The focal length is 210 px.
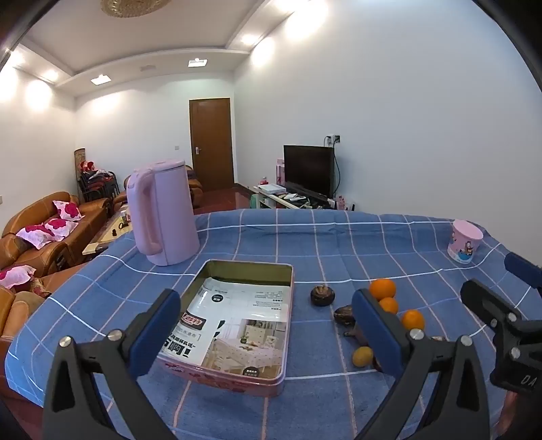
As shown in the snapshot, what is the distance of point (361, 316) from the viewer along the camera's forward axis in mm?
91

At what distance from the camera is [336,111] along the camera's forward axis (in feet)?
4.990

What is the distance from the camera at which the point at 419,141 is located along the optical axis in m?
0.937

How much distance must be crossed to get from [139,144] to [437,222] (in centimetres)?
449.1

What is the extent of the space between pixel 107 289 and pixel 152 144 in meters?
4.128

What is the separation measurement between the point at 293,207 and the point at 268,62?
2.265m

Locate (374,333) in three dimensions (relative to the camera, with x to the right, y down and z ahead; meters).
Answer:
(0.050, 0.047, 0.076)

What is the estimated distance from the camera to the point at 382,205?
135.9cm

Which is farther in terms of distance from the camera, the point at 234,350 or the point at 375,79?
the point at 375,79

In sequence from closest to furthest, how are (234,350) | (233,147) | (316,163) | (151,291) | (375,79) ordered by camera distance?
(234,350) < (151,291) < (375,79) < (316,163) < (233,147)

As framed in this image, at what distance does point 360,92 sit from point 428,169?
803mm

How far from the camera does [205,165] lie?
410.4cm

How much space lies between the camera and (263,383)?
0.509 ft

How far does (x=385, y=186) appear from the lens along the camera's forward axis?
1291 mm

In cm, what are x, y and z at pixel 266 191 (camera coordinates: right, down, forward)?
(1.2, -43.7, 225.6)

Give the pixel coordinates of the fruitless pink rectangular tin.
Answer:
(237,381)

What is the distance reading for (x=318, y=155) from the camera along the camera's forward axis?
1702mm

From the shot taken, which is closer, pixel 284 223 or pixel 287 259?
pixel 287 259
